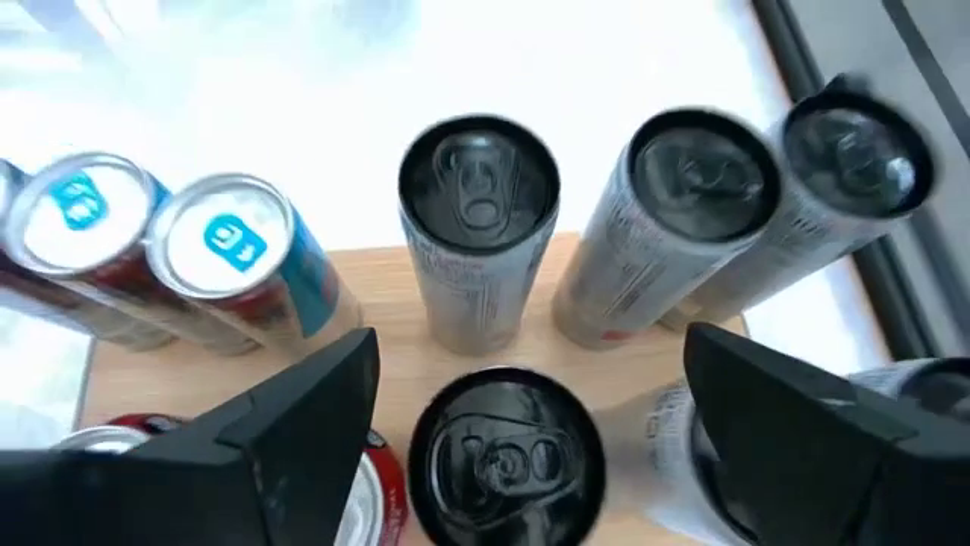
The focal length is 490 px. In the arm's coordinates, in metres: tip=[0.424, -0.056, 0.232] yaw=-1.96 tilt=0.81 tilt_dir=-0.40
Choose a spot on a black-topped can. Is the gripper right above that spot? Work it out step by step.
Black-topped can: pixel (508, 454)
Going straight down, the gripper lands at: (516, 395)
Error right in the image ~ -0.003 m
Error up in the image ~ -0.017 m
Image right, in the arm's axes = (cos(yaw), sin(yaw)) = (cos(-1.96), sin(-1.96)) = (-0.379, -0.925)
Image up, in the arm's axes = (-sin(yaw), cos(yaw)) = (0.925, -0.379)
Move = error right * image right + error up * image up = -0.003 * (-0.379, -0.925) + (-0.017) * (0.925, -0.379) = (-0.015, 0.009) m
Target = tip + move = (0.424, -0.056) + (-0.015, 0.009) = (0.409, -0.047) m
Length of the move = sqrt((-0.015)**2 + 0.009**2) = 0.017 m
Lined up (within 0.02 m)? 0.017 < 0.02, so yes
